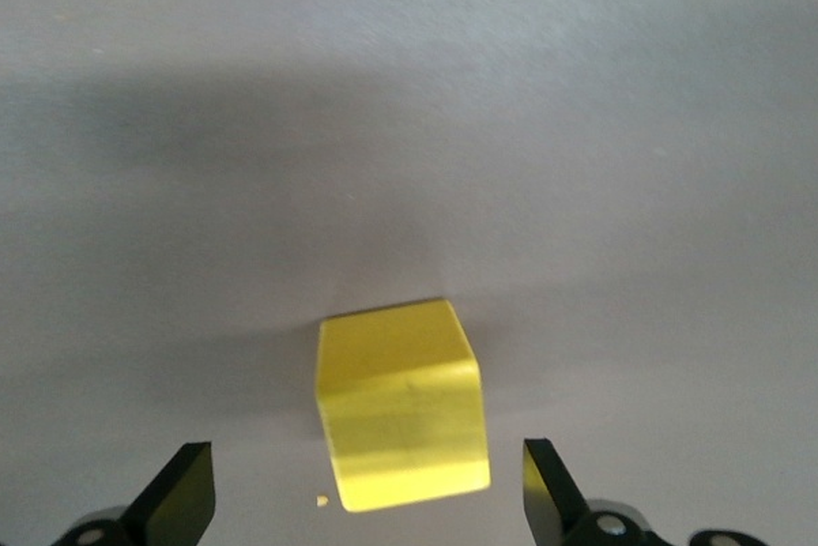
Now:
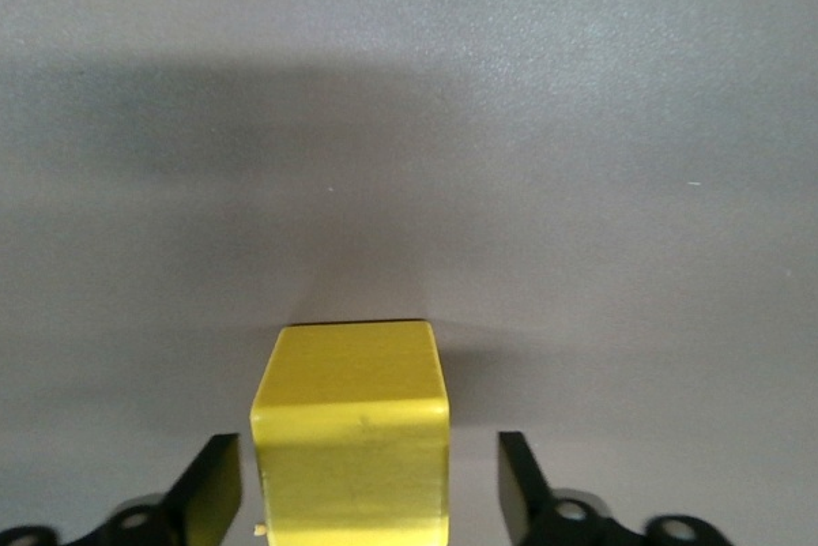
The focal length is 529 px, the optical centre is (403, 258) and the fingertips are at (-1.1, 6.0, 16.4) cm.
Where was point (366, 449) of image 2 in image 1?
[414, 409]
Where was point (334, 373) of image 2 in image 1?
[376, 351]
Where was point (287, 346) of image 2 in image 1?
[331, 334]
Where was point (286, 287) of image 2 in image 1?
[319, 287]
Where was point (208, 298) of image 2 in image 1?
[252, 303]
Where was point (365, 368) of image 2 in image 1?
[401, 344]
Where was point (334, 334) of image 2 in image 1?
[368, 319]
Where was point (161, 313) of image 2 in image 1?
[211, 321]
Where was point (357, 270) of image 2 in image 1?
[380, 262]
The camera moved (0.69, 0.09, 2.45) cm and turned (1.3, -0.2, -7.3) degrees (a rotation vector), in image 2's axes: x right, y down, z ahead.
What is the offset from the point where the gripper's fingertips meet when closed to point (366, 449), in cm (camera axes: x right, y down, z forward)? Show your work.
Match in image 1: (414, 409)
Lens distortion: small
Corrected for the turn = (414, 409) rotated by (-1.3, 0.2, 7.3) degrees = (396, 422)
Parallax in x = 396 − 366 = 30 px
Pixels from centre = 396 − 403 = -7 px
Depth = (focal length × move right − pixels from centre × move ahead) / parallax = (529 × 0.69 − (-7) × 2.45) / 30 = (365.01 − (-17.15)) / 30 = 382.16 / 30 = 12.7 cm
Right of the camera = (x − centre x) × depth / focal length = (366 − 403) × 12.7 / 529 = -0.9 cm
Down from the camera = (y − centre y) × depth / focal length = (449 − 258) × 12.7 / 529 = 4.6 cm
Offset = (right, down, depth) − fingertips = (-0.9, 4.6, 12.7) − (-1.1, 6.0, 16.4) = (0.2, -1.4, -3.7) cm
Between the fingers? maybe
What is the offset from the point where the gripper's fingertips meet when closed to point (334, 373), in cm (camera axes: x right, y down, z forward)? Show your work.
Match in image 1: (376, 351)
Lens distortion: small
Corrected for the turn = (376, 351) rotated by (-1.3, 0.2, 7.3) degrees = (365, 359)
Parallax in x = 365 − 334 = 31 px
Pixels from centre = 365 − 403 = -38 px
Depth = (focal length × move right − pixels from centre × move ahead) / parallax = (529 × 0.69 − (-38) × 2.45) / 31 = (365.01 − (-93.1)) / 31 = 458.11 / 31 = 14.8 cm
Right of the camera = (x − centre x) × depth / focal length = (334 − 403) × 14.8 / 529 = -1.9 cm
Down from the camera = (y − centre y) × depth / focal length = (373 − 258) × 14.8 / 529 = 3.2 cm
Offset = (right, down, depth) − fingertips = (-1.9, 3.2, 14.8) − (-1.1, 6.0, 16.4) = (-0.8, -2.8, -1.6) cm
Between the fingers? no
